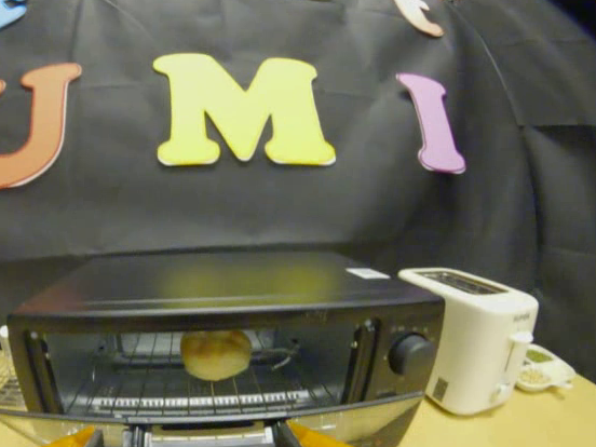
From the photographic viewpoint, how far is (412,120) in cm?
72.3

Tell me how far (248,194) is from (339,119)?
0.839ft

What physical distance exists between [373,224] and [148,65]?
0.534 metres

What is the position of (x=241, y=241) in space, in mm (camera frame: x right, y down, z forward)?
(-94, 34, 584)

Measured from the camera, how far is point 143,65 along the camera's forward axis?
1.844 feet

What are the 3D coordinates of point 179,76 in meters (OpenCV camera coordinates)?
(-0.187, -0.325, 0.584)

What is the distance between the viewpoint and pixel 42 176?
0.479 meters

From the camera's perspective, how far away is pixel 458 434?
294 mm

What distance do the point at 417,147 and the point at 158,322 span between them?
687mm

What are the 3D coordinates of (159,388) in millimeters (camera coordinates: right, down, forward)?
(-129, 181, 286)

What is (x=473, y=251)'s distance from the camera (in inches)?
30.42

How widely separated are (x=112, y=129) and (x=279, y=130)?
11.37 inches

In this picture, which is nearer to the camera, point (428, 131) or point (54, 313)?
point (54, 313)

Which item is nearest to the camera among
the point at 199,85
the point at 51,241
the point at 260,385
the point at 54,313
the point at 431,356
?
the point at 54,313

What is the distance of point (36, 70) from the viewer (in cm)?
48.0

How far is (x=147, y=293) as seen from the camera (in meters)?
0.218

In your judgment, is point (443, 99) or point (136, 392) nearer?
point (136, 392)

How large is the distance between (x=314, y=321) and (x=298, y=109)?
535 mm

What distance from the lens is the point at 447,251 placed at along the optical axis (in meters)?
0.741

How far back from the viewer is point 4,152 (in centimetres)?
45.5

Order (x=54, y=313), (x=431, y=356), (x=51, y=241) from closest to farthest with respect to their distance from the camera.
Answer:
1. (x=54, y=313)
2. (x=431, y=356)
3. (x=51, y=241)

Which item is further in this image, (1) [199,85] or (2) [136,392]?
(1) [199,85]

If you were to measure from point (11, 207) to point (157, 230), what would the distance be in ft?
0.862
